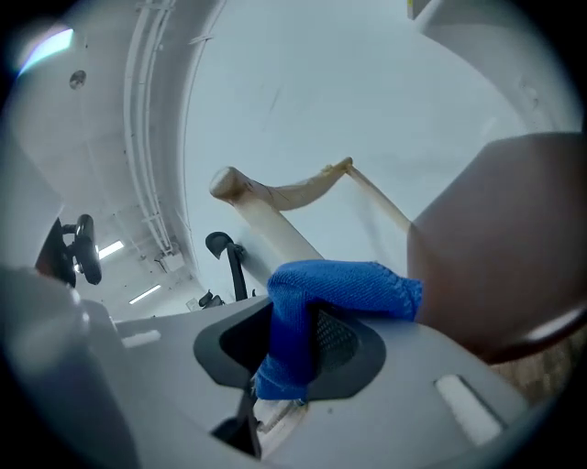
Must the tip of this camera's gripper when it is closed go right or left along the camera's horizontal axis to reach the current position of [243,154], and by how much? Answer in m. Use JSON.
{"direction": "left", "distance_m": 0.262}

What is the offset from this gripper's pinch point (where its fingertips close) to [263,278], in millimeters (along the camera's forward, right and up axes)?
(982, -233, -340)

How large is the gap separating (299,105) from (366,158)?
0.319 metres

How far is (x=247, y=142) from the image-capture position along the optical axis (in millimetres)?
627

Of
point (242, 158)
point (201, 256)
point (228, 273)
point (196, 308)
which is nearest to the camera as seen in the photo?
point (242, 158)

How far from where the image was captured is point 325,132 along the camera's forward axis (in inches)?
16.17

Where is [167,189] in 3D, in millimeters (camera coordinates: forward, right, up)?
(2114, -2477, 831)

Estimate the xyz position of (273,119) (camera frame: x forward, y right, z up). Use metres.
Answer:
(0.492, -0.082, 0.476)

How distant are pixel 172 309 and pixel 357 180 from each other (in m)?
6.480

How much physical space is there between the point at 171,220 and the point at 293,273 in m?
4.078

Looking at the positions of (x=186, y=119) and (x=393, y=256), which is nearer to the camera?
(x=393, y=256)

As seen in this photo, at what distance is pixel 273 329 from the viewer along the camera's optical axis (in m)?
0.085

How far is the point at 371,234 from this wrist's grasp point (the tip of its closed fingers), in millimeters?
463

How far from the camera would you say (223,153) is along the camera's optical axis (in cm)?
77.7

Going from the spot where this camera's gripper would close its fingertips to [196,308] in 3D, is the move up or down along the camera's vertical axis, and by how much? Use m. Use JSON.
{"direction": "down", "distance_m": 2.956}

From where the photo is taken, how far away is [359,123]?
33.9 cm

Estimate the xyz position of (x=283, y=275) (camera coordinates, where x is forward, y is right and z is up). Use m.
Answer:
(0.089, -0.006, -0.029)

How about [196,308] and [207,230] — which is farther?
[196,308]

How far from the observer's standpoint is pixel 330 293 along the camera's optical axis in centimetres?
8.2

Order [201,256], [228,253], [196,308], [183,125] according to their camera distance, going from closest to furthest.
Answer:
[228,253] < [183,125] < [201,256] < [196,308]

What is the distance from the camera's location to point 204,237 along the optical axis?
169.4 centimetres

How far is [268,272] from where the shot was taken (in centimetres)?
100.1

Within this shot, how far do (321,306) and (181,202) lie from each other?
2.523 metres

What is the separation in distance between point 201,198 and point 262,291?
1124 mm

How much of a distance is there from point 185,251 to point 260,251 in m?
3.557

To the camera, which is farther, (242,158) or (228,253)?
(228,253)

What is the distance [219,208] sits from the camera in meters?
1.083
